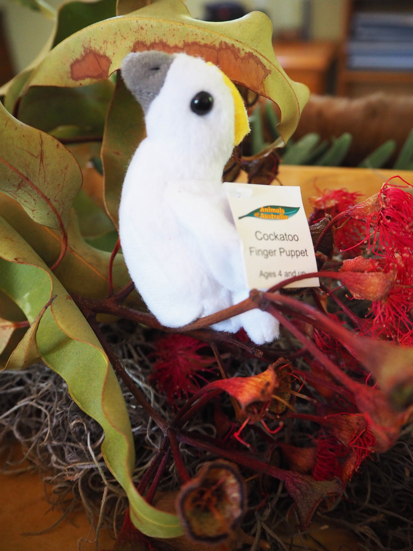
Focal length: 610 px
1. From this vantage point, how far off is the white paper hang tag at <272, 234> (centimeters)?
It's 22.2 cm away.
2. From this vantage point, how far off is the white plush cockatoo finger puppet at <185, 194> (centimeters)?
It's 21.7 cm away.
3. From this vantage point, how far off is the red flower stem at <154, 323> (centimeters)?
It's 24.9 cm away.
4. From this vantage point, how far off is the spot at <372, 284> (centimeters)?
It's 20.5 cm away.
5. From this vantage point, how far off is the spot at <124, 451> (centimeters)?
It's 21.4 cm away.
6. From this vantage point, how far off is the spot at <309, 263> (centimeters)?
It's 22.7 cm away.
